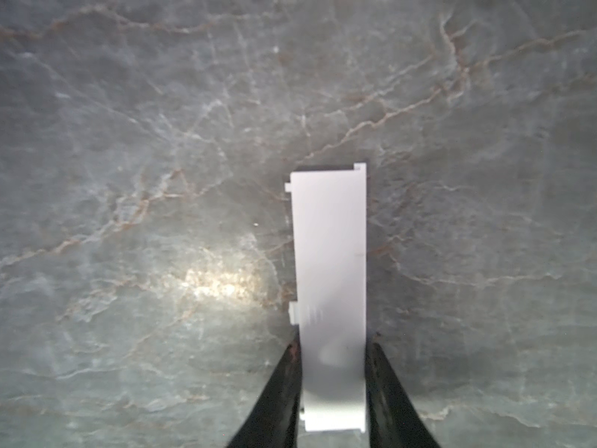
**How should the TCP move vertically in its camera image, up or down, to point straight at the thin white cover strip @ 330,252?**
Up.

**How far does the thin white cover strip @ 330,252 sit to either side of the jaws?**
0.001 metres left.

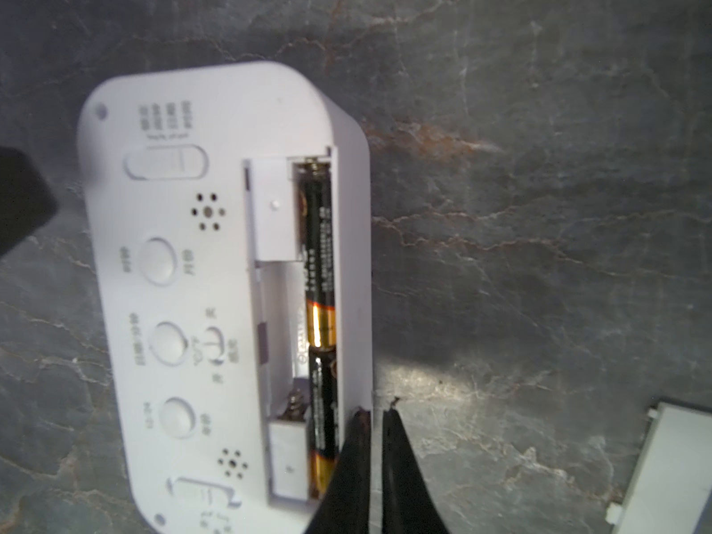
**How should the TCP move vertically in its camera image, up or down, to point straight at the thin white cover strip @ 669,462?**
Down.

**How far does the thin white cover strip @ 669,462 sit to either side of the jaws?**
0.108 metres right.

